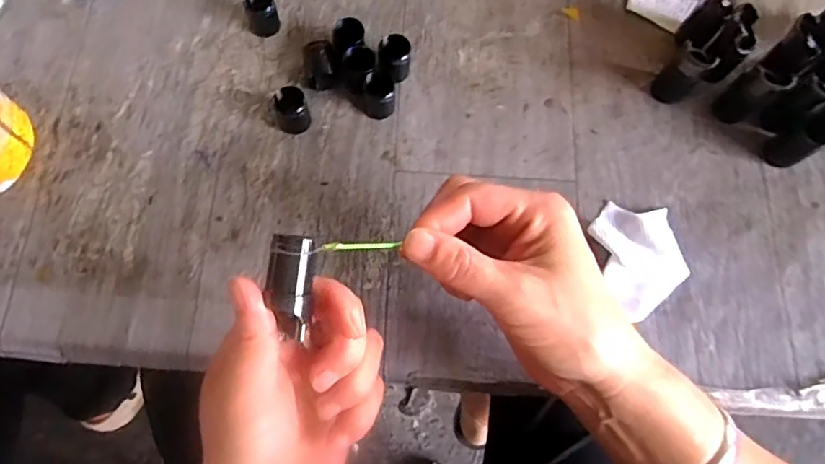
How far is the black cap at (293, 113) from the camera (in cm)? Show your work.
Endpoints: (291, 85), (291, 135)
Real size ≈ 3.4 cm
Size in pixels = 135 - 85 = 50 px
Focal length ≈ 560 px
Distance from the camera = focal length · real size / size in pixels = 560 · 3.4 / 50 = 38.1 cm
